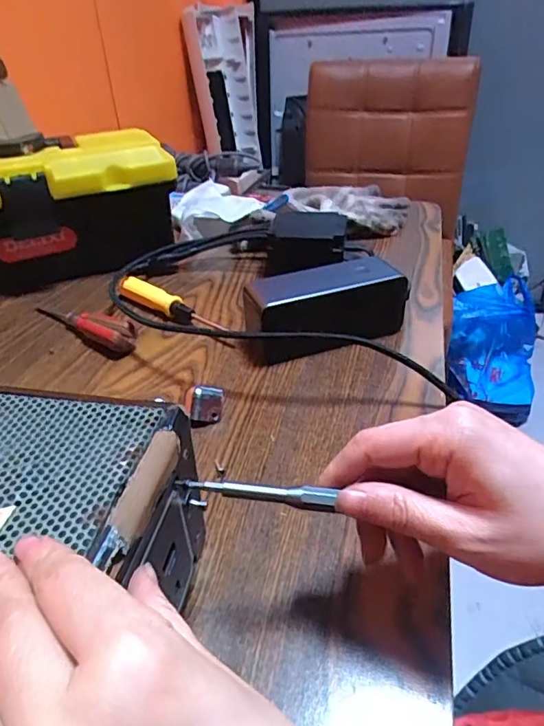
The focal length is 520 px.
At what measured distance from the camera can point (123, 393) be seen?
0.39 m

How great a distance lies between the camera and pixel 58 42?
111.0 centimetres

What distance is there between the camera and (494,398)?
128.9 cm

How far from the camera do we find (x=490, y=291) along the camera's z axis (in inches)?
52.69

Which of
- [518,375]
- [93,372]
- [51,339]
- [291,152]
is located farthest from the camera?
[291,152]

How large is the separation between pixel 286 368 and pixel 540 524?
246 millimetres

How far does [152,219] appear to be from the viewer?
56.3 centimetres

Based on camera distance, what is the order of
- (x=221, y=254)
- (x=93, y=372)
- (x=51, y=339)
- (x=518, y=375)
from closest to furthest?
(x=93, y=372) → (x=51, y=339) → (x=221, y=254) → (x=518, y=375)

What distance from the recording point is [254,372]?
41.3 centimetres

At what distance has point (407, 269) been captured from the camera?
54.6 cm

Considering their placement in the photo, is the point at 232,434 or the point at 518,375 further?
the point at 518,375

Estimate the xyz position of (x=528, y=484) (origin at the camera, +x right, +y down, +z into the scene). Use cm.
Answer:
(9.5, 4.5, 19.2)

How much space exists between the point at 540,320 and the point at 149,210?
143.5 centimetres

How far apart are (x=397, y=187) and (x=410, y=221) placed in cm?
67.0

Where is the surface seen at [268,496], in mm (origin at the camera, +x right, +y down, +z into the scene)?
(-1, 57, 222)

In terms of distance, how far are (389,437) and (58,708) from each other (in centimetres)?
14.5

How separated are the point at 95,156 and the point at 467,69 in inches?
36.10

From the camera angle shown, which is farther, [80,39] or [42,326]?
[80,39]

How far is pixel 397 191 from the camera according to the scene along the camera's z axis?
1.27 meters

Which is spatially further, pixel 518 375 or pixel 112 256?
pixel 518 375

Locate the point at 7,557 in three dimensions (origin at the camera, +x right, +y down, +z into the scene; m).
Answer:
(-0.084, 0.062, 0.165)

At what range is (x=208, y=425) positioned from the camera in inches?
14.21

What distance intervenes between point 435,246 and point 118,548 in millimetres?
524
